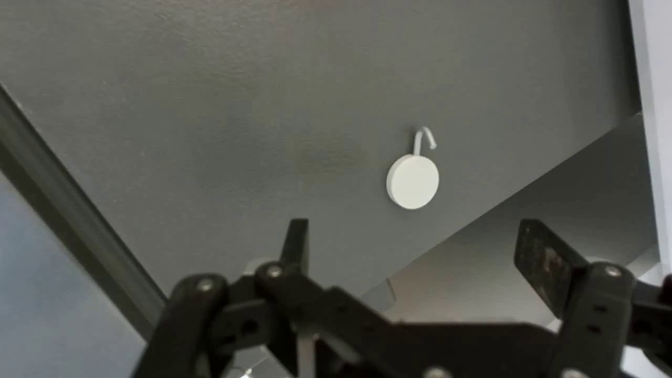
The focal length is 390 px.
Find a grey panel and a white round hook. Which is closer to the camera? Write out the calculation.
Grey panel: pixel (236, 131), depth ≈ 19.5 cm
White round hook: pixel (412, 181), depth ≈ 23.3 cm
Depths: 19.5 < 23.3
Closer: grey panel
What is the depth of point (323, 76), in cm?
20.4
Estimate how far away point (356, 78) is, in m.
0.210
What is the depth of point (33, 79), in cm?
16.0
